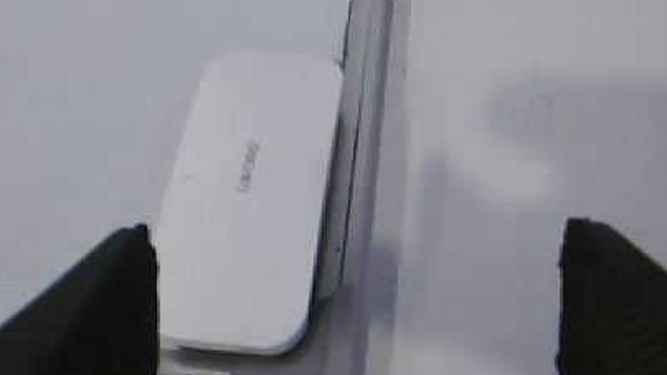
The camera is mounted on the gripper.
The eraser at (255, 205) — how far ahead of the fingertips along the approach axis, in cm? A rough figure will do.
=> 16 centimetres.
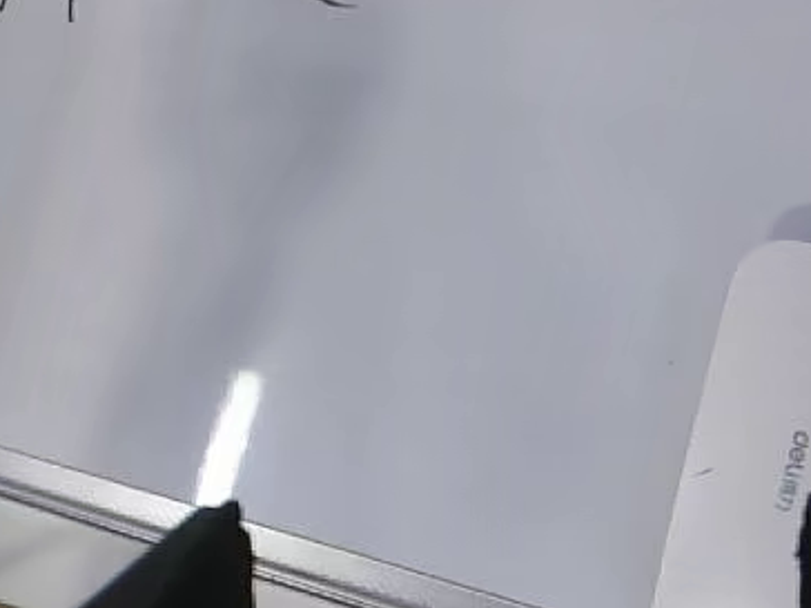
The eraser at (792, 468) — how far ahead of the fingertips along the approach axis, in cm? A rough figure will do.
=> 17 centimetres.
